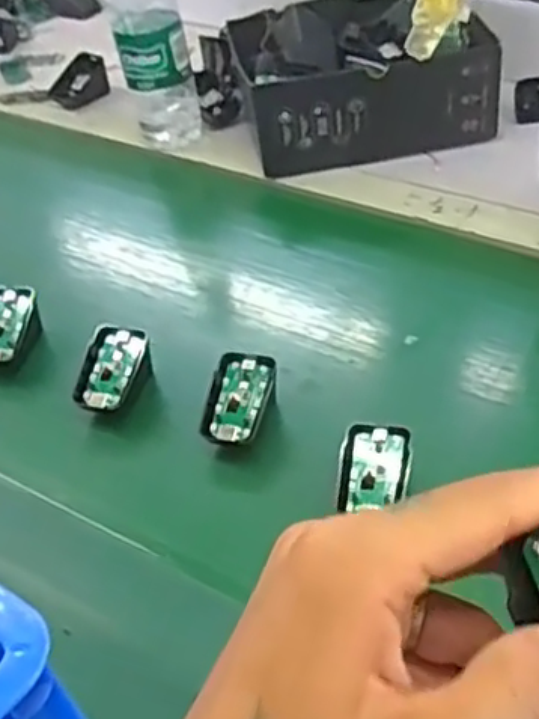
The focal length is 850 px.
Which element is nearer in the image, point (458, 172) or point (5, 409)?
point (5, 409)

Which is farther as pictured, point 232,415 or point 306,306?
point 306,306

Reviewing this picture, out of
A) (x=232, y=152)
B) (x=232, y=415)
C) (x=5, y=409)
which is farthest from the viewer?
(x=232, y=152)

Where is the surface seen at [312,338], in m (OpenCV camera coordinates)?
(0.035, -0.015, 0.692)

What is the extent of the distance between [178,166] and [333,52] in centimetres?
19.9

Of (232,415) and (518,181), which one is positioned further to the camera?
(518,181)

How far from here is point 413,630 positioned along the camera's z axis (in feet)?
0.719

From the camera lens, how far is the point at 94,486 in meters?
0.627

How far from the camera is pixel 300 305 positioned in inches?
28.47

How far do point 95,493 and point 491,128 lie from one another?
1.755 feet

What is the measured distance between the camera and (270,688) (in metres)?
0.181

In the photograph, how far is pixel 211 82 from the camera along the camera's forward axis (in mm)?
998

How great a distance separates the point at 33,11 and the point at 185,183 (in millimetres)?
539

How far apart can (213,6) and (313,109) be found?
37.6cm

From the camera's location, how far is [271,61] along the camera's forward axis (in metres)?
0.875

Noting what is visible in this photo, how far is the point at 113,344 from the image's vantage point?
0.666 metres

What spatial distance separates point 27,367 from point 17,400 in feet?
0.108

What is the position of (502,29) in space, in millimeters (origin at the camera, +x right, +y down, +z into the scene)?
(229, -317, 862)

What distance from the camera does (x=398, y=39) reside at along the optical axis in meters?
0.899

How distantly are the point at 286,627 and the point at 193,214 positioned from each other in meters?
0.807

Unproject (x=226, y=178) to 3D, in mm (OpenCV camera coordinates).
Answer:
(-41, -179, 901)

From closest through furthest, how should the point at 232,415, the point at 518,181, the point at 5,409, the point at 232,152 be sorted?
the point at 232,415 < the point at 5,409 < the point at 518,181 < the point at 232,152

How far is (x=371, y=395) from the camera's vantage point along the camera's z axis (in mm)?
650
